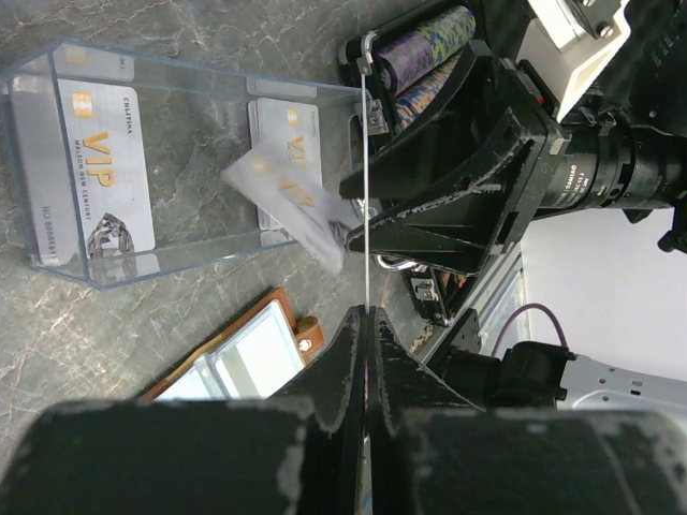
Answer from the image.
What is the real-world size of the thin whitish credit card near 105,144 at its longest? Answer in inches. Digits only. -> 3.4
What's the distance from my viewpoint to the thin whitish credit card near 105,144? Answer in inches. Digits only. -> 9.3
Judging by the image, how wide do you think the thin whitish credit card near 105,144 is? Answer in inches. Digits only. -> 1.4
